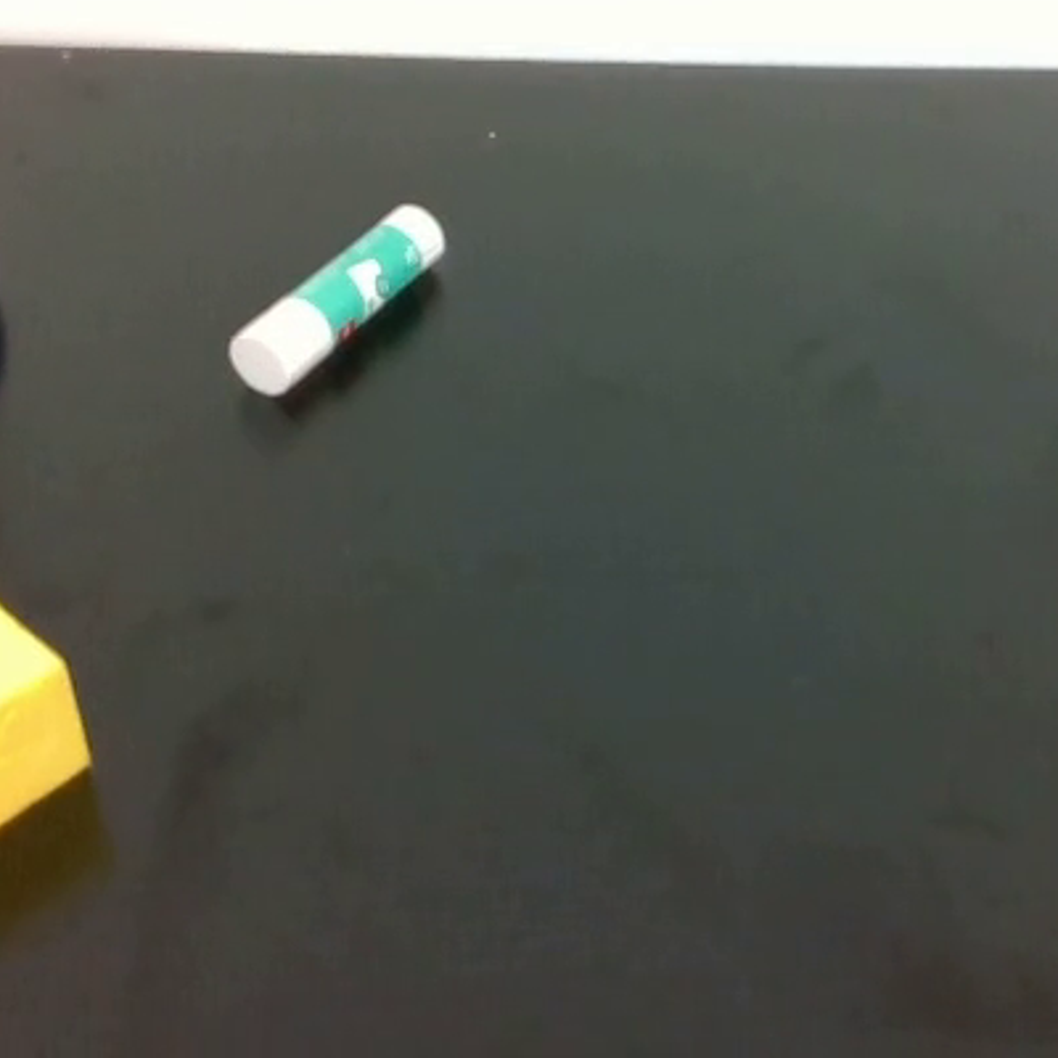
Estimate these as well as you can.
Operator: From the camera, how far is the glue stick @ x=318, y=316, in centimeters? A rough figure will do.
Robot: 43
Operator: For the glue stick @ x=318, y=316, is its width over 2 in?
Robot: no
